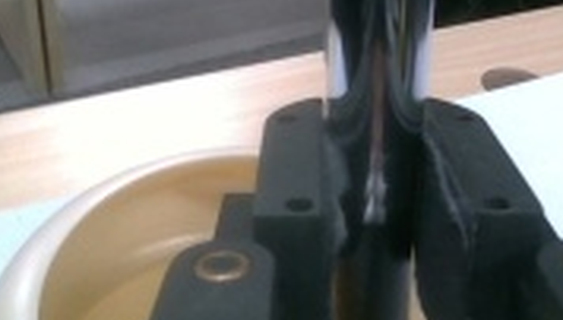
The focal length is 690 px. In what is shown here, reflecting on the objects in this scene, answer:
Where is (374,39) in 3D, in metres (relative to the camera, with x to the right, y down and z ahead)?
(0.011, -0.015, 0.082)

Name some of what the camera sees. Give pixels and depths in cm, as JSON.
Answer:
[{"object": "glossy black cylindrical pen", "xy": [381, 52], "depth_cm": 8.3}, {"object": "cream ringed ceramic pen holder", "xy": [109, 274], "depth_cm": 14.3}]

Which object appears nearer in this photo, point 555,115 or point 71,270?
point 71,270

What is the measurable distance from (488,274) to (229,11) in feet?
5.921

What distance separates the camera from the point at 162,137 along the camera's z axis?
0.359 metres

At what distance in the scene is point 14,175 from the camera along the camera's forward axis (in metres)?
0.325

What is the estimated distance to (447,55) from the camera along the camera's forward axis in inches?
18.20

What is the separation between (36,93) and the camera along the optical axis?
1.519 meters

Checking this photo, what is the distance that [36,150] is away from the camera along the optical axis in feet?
1.117

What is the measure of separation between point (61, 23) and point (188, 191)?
1489 millimetres

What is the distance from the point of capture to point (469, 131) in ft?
0.302

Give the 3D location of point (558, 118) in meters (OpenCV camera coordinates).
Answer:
(0.153, -0.023, 0.373)

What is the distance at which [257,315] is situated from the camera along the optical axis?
63 mm

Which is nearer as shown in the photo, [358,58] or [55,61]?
[358,58]

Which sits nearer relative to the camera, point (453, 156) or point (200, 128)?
point (453, 156)

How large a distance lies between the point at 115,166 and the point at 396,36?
271mm

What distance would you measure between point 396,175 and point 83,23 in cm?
163.9

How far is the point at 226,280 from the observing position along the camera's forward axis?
6.8cm
